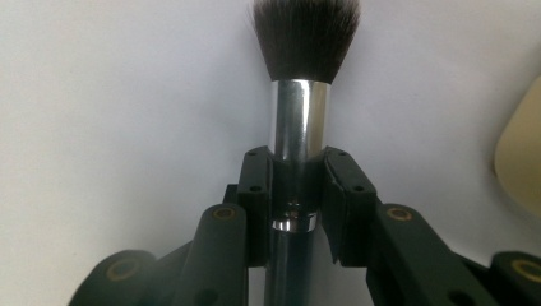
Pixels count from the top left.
Query: Please identify which of the point at x=195, y=124 and the brush seen at x=300, y=120 is nearest the camera. Return JSON.
Result: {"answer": "brush seen at x=300, y=120"}
Query: Please identify which of the point at x=292, y=73 and the point at x=471, y=100 is nearest the camera. Return JSON.
Result: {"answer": "point at x=292, y=73"}
Query: If I'm looking through this camera, how far away is the point at x=149, y=63? In cm, please. Return JSON.
Result: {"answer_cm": 10.9}
